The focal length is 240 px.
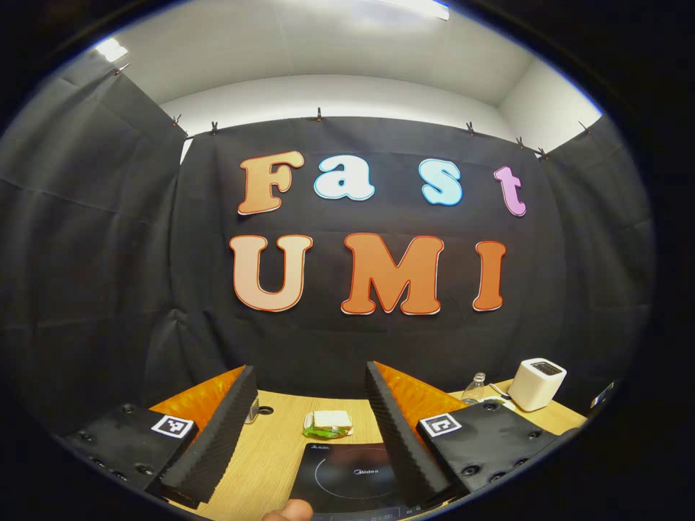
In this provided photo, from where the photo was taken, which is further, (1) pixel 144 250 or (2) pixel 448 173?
(2) pixel 448 173

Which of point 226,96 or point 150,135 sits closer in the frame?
point 150,135

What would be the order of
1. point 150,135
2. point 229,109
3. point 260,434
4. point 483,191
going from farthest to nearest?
point 229,109 > point 483,191 > point 150,135 > point 260,434

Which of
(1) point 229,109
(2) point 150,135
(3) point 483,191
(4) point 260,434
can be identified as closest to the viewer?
(4) point 260,434

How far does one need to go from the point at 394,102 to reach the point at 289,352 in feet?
5.05

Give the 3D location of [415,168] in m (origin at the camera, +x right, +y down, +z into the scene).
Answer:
(0.304, -0.439, 0.890)

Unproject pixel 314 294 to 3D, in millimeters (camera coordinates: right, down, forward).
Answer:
(-117, 138, 818)

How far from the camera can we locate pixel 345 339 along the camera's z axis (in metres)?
0.80

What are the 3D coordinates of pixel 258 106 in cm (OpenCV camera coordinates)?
(-46.5, -104.3, 99.5)

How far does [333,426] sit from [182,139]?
150.9 cm

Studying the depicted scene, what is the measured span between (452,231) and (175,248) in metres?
1.13

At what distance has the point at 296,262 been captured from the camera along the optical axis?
0.83 meters

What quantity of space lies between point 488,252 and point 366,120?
0.88m

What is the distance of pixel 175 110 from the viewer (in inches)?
35.19

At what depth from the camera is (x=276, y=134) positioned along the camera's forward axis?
37.00 inches

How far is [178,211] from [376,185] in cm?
86.0

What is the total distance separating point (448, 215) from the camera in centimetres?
85.2

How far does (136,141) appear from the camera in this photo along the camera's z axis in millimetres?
469

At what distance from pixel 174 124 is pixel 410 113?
1.25 metres

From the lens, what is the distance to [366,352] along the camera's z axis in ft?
2.59

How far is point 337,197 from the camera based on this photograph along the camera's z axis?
2.870 ft

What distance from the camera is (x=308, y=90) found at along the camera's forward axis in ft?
3.23
